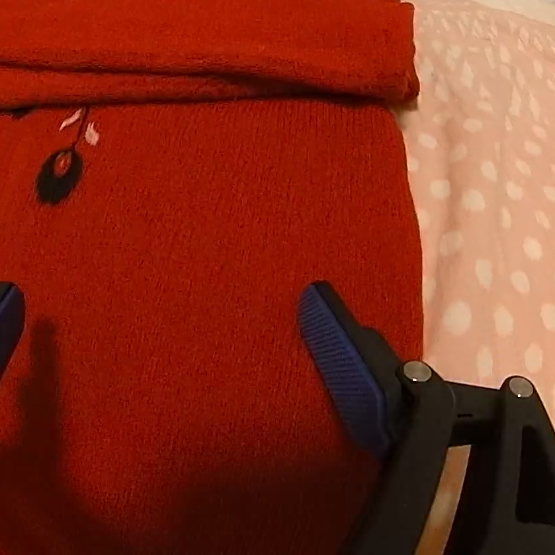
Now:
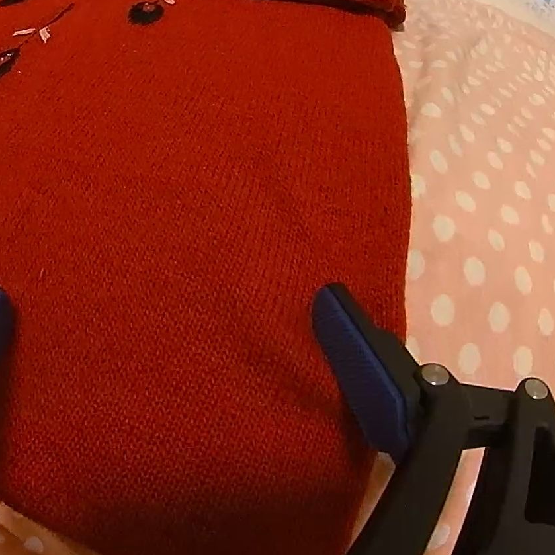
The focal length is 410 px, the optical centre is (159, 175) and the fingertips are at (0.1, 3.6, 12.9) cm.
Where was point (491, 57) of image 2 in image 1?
[528, 120]
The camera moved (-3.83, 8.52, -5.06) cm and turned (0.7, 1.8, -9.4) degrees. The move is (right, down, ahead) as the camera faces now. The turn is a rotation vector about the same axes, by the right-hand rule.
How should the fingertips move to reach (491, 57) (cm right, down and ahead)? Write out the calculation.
Same point in image 1: (528, 120)
Lens distortion: too large to triangulate
Depth ≈ 20.2 cm
Right of the camera ≈ 22.8 cm
Down from the camera ≈ -8.1 cm
From the fingertips = (right, down, depth) − fingertips = (22.8, -8.1, 20.2) − (0.1, 3.6, 12.9) = (22.7, -11.7, 7.3) cm
Would the fingertips close on that exact spot? no
